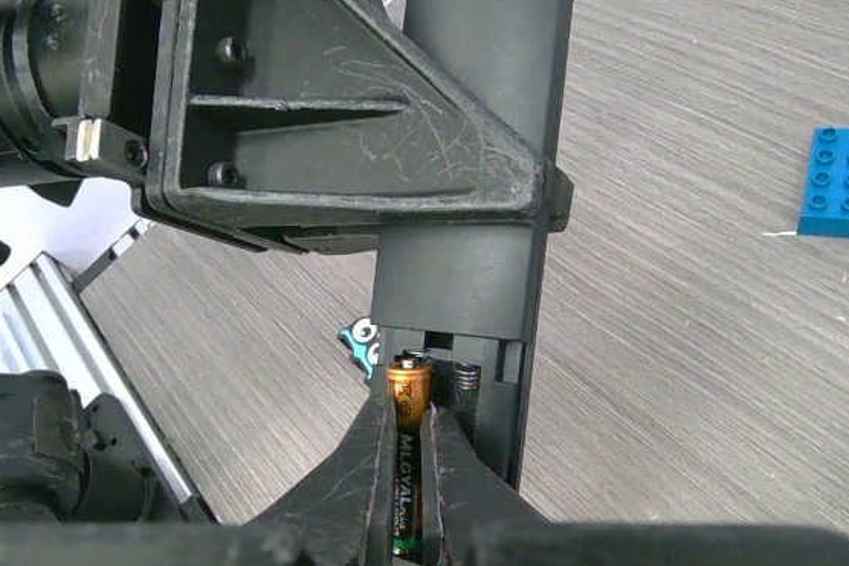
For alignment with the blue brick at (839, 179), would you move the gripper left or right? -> Right
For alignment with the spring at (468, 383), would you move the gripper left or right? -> Right
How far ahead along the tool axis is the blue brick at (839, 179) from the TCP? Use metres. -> 0.226 metres
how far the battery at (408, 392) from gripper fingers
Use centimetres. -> 1.3 centimetres
